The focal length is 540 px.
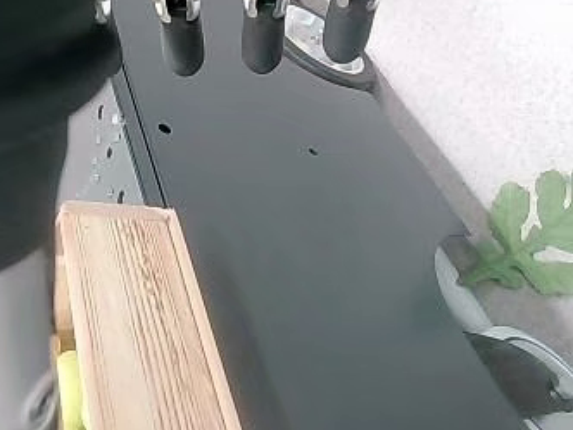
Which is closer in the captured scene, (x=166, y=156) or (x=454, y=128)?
(x=166, y=156)

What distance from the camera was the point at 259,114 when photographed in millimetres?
458

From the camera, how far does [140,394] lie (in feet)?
0.617

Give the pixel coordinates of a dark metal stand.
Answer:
[283, 277]

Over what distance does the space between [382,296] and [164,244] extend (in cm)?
18.7

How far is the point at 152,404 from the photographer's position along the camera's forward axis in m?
0.189

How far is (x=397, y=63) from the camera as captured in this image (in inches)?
27.11

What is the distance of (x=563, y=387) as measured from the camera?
18.39 inches

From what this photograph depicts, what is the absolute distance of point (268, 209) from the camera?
0.374 m

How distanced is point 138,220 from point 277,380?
4.17 inches

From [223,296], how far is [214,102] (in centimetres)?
19.1

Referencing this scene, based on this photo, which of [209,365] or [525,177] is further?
[525,177]

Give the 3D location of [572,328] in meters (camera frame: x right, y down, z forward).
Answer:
(0.243, 0.098, 0.533)

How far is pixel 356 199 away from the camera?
459mm

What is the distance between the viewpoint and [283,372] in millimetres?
284

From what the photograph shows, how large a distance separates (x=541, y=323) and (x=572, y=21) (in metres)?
0.276

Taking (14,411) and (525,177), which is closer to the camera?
(14,411)

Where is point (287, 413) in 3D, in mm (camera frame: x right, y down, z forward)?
(-1, 94, 267)
